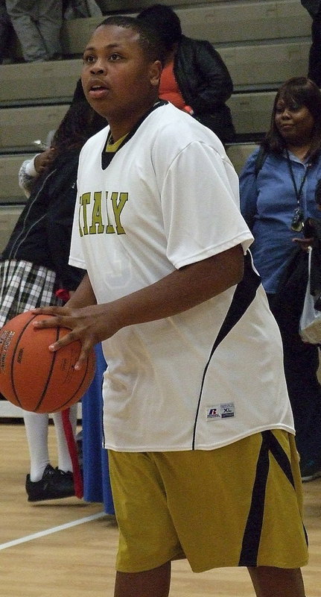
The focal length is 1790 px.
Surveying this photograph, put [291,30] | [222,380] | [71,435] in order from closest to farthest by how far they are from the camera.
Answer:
1. [222,380]
2. [71,435]
3. [291,30]

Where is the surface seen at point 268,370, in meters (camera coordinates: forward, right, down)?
(3.84, 0.23, 0.15)

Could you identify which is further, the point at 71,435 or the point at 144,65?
the point at 71,435

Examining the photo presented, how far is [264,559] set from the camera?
12.4 ft

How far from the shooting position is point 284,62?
492 inches

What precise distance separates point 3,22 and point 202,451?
409 inches

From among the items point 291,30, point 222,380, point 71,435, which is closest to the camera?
point 222,380

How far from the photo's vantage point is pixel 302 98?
26.1 ft

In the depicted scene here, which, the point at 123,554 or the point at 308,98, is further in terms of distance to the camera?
the point at 308,98

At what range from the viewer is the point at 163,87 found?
10.3 meters

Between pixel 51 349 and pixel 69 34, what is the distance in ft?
34.8

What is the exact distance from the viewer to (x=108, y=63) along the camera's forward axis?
147 inches

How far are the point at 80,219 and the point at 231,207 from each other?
53 centimetres

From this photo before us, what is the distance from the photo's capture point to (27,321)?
382 cm

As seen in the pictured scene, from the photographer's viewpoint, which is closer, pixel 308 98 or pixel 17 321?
pixel 17 321

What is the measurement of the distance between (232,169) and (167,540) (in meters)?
0.80

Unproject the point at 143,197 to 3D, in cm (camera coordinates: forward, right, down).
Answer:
(370, -4, -21)

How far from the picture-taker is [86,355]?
359cm

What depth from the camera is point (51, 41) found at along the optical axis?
540 inches

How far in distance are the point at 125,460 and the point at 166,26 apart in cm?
658

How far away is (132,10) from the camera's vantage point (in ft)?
46.2

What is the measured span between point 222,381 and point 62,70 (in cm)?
1006

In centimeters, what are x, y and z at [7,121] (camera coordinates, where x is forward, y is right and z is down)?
(1362, -116, -134)
